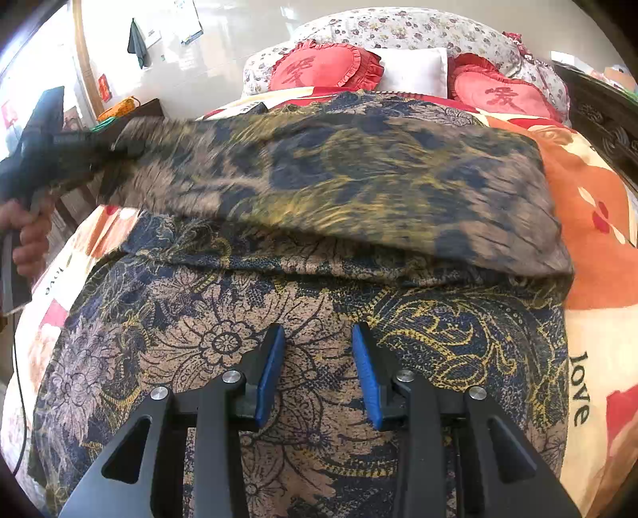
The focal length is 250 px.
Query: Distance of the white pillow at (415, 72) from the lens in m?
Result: 0.500 meters
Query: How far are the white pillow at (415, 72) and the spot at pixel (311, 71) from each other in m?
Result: 0.306 meters
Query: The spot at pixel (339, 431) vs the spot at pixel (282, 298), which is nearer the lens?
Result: The spot at pixel (339, 431)
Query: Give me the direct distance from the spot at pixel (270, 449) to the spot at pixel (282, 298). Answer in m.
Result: 0.081 meters
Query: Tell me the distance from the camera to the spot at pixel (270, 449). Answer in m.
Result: 0.083 meters
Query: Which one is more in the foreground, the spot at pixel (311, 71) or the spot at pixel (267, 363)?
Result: The spot at pixel (267, 363)
